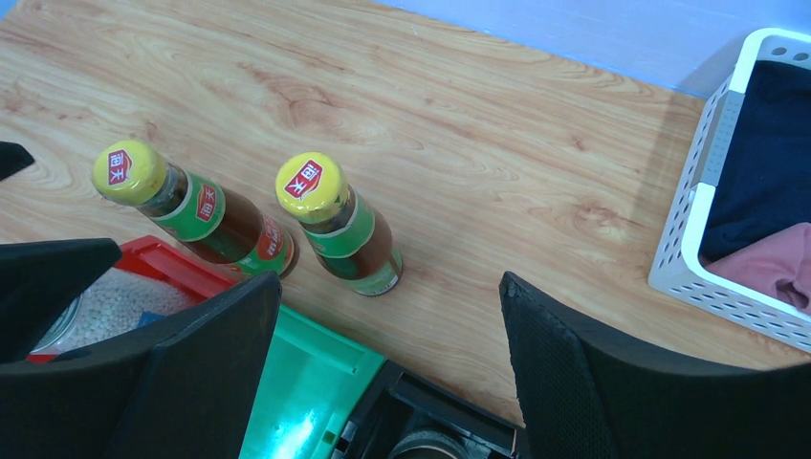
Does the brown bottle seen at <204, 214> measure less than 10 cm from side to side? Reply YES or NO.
YES
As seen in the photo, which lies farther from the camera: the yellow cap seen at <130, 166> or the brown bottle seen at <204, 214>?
brown bottle
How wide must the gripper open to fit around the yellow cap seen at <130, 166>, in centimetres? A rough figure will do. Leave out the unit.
3
